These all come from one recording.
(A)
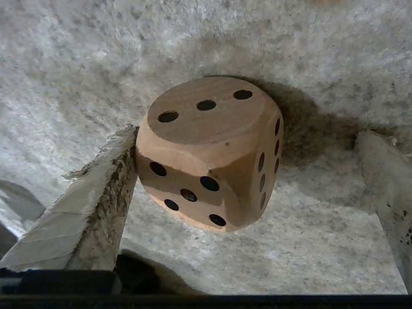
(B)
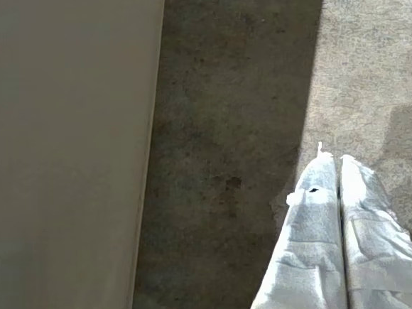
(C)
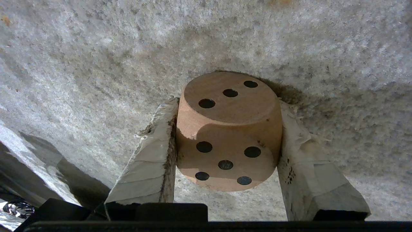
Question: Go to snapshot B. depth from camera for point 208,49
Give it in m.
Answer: 0.539 m.

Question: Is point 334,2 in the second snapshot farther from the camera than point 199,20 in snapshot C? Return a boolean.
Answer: True

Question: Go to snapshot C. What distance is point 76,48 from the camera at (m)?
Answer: 0.158 m.

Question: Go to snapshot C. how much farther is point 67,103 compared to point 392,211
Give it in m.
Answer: 0.072 m.

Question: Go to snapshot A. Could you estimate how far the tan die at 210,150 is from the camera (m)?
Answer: 0.091 m.

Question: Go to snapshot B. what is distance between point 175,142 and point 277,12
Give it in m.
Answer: 0.188 m.

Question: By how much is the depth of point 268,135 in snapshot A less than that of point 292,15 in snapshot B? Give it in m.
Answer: 0.415 m.

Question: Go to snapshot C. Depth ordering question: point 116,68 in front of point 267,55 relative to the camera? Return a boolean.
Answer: False

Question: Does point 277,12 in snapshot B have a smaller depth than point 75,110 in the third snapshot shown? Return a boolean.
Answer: False

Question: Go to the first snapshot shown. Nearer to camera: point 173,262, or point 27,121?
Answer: Point 27,121.

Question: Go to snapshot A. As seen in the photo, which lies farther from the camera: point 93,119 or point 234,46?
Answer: Point 93,119.

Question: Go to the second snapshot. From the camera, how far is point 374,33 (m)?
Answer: 0.502 m.

